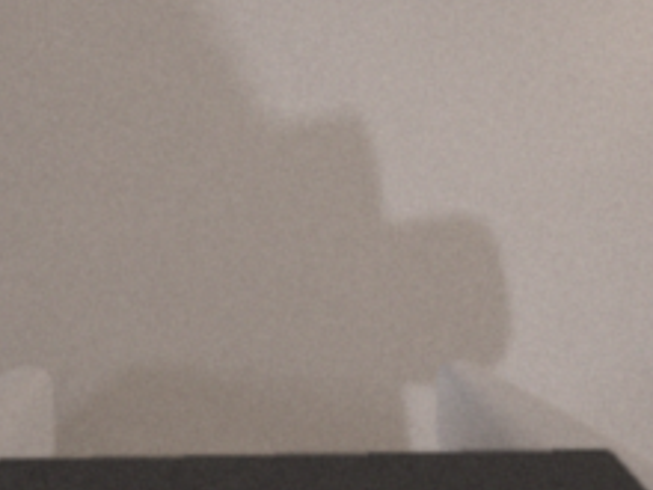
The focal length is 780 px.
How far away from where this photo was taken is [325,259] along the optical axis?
17.0 cm

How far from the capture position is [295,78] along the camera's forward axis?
0.612ft

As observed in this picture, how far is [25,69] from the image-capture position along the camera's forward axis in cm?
16.5

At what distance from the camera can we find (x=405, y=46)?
7.93 inches

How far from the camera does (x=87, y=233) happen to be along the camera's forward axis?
15.6 centimetres

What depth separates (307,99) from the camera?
0.185m

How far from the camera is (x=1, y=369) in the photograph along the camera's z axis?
14.1 centimetres

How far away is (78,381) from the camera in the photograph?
14.5cm

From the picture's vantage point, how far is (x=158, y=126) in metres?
0.170
